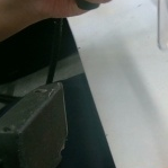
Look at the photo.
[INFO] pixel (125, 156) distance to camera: 228 mm
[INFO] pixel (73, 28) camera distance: 475 mm
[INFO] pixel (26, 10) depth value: 292 mm
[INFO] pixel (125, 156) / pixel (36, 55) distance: 1323 mm
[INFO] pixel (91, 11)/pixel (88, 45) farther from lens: pixel (91, 11)
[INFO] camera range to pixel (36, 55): 1498 mm
